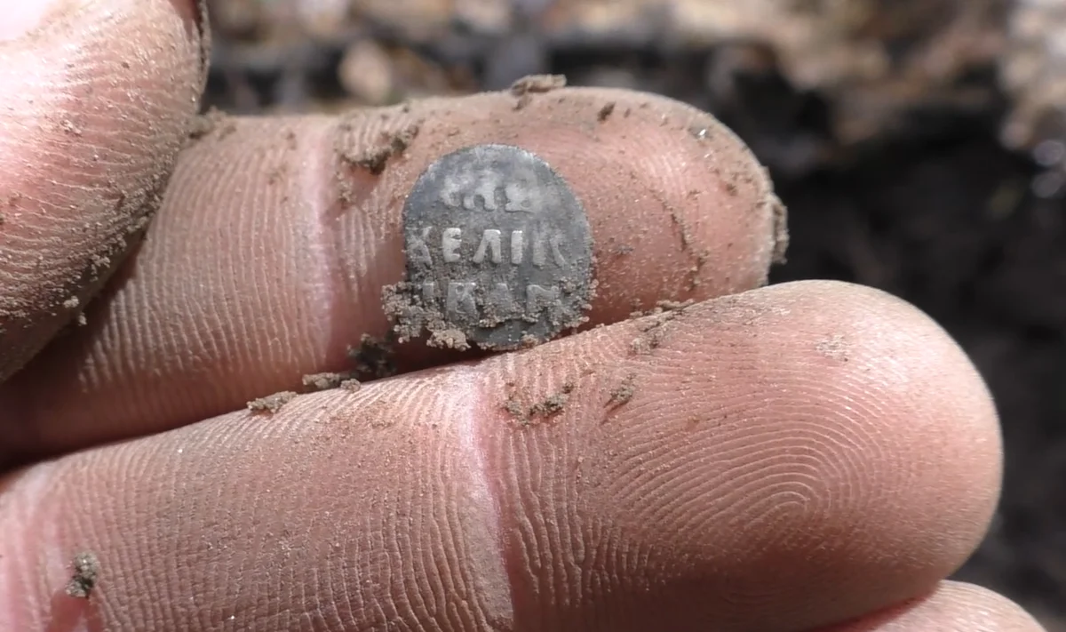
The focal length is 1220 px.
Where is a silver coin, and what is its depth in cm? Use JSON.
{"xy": [491, 253], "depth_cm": 6.5}
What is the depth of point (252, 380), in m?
0.070
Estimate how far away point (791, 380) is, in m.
0.058
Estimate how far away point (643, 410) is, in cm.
6.0
